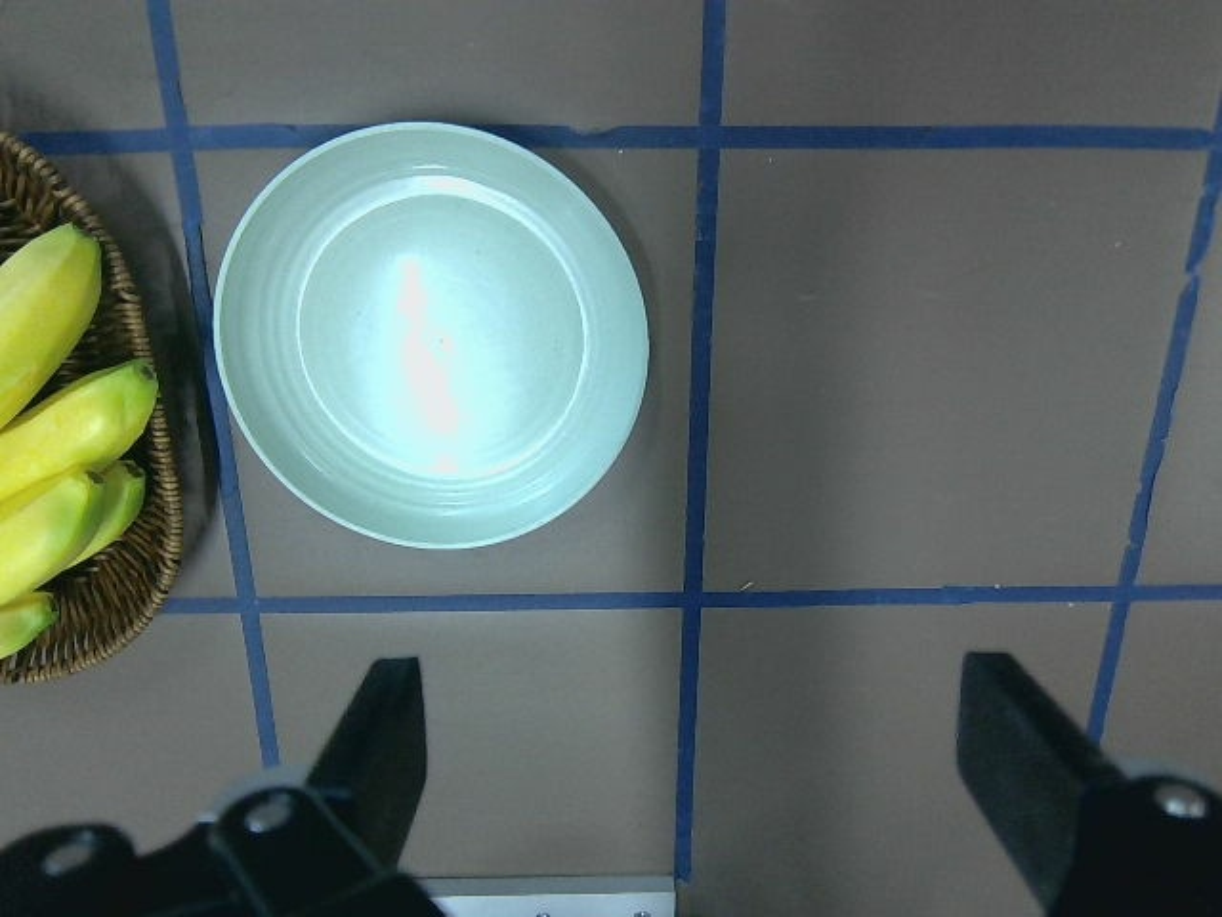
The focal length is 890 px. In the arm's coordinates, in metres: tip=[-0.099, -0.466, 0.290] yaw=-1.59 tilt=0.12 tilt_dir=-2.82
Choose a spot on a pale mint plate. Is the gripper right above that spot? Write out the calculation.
Pale mint plate: pixel (430, 329)
Where the gripper would land: (637, 353)
Offset right in the image ~ -0.098 m
Offset up in the image ~ 0.012 m
Image right, in the arm's axes = (cos(yaw), sin(yaw)) = (cos(-1.59), sin(-1.59)) = (-0.019, -1.000)
Image up, in the arm's axes = (-sin(yaw), cos(yaw)) = (1.000, -0.019)
Move = offset right * image right + offset up * image up = -0.098 * (-0.019, -1.000) + 0.012 * (1.000, -0.019) = (0.014, 0.098) m
Target = tip + move = (-0.099, -0.466) + (0.014, 0.098) = (-0.085, -0.368) m
Length of the move = sqrt(0.014**2 + 0.098**2) = 0.099 m
Lined up (within 0.02 m)? 0.099 >= 0.02, so no
